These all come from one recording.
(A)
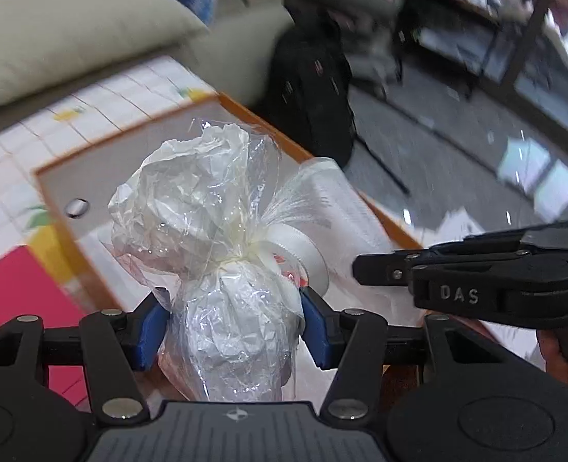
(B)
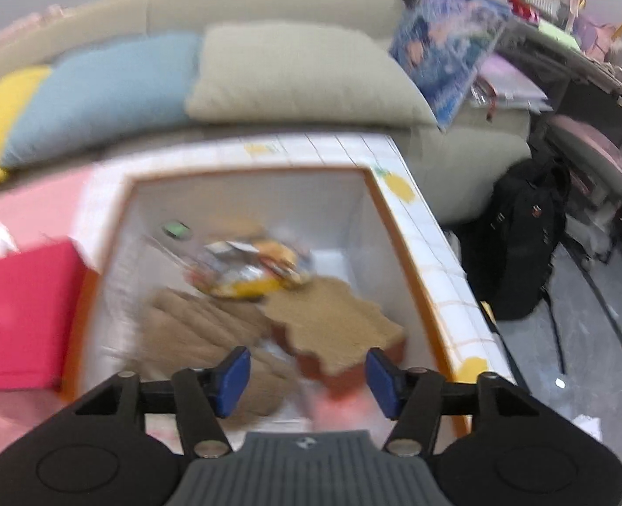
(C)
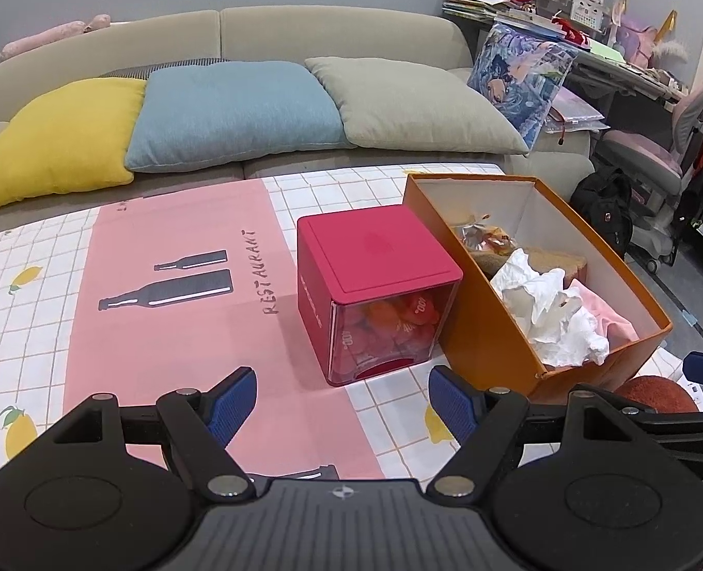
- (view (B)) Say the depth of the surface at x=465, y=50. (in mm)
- approx. 549 millimeters
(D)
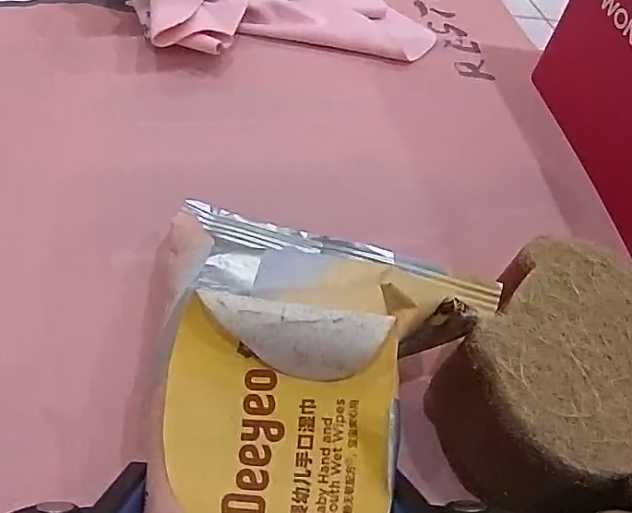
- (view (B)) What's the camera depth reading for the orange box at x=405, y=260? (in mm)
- approx. 223 millimeters
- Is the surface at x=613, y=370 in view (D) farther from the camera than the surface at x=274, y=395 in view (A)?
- yep
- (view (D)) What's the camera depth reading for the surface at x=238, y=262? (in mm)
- approx. 147 millimeters
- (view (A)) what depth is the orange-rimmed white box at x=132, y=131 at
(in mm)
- approx. 319 millimeters
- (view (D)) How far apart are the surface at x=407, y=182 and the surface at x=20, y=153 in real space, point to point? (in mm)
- approx. 133 millimeters
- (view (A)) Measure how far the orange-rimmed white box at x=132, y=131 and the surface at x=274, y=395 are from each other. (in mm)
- approx. 279 millimeters
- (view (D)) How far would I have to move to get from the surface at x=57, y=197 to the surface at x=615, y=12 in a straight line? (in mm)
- approx. 213 millimeters
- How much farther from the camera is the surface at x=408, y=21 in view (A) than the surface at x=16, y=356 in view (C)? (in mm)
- 1038 millimeters
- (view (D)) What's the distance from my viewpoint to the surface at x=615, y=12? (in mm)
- approx. 236 millimeters
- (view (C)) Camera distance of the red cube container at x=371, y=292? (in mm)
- approx. 291 millimeters
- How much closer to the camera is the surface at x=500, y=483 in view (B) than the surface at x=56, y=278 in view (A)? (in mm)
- 290 millimeters
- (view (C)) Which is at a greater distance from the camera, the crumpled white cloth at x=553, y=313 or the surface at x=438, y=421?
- the surface at x=438, y=421
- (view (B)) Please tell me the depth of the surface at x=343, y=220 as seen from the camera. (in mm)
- approx. 314 millimeters
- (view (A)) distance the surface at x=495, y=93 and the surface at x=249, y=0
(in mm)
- approx. 1511 millimeters
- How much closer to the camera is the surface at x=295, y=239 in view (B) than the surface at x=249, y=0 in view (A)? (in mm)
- 495 millimeters
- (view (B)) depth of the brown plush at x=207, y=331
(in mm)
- approx. 211 millimeters
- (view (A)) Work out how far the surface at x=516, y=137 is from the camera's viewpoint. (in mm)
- approx. 1582 millimeters
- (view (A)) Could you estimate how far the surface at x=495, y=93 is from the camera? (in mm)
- approx. 1718 millimeters
